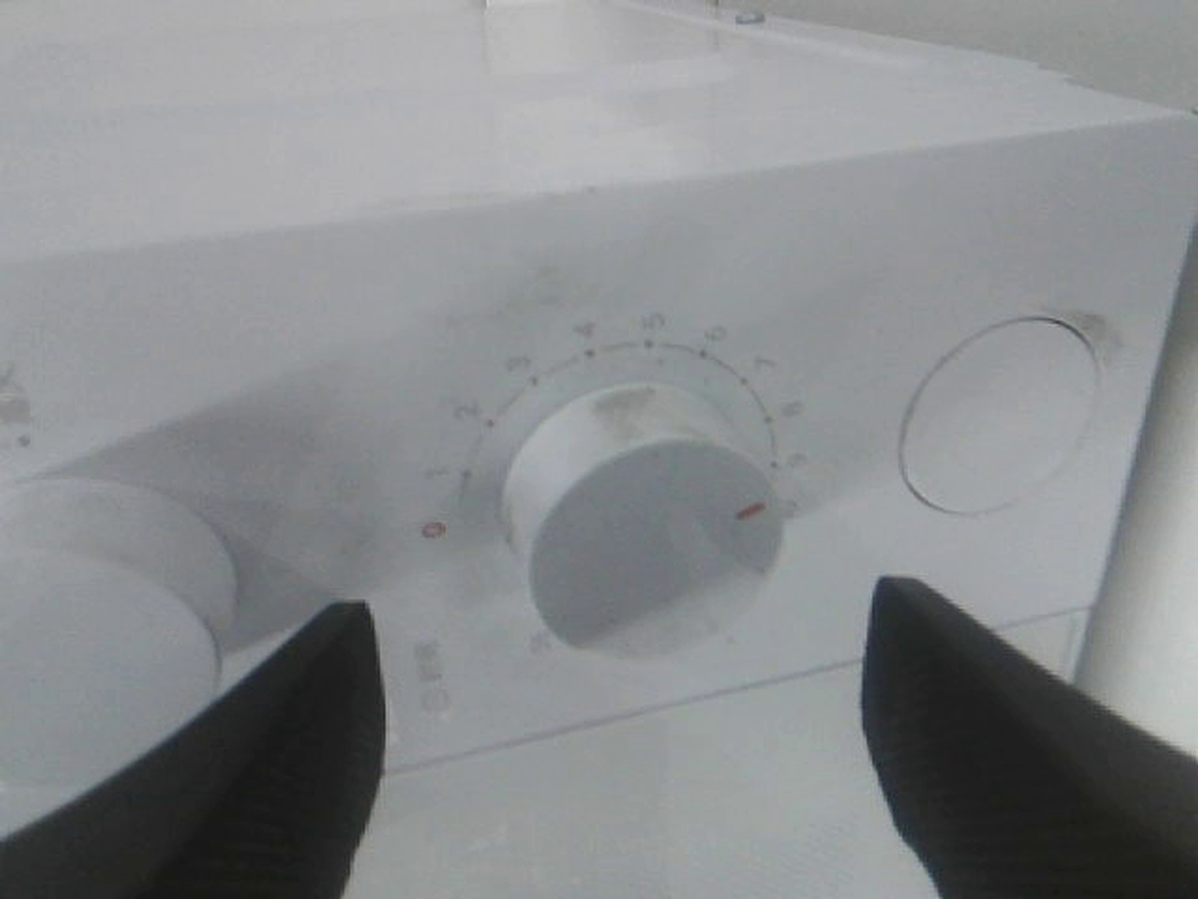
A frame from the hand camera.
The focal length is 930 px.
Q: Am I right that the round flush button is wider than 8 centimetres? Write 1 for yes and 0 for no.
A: 0
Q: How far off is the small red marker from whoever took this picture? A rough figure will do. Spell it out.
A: Thirteen centimetres
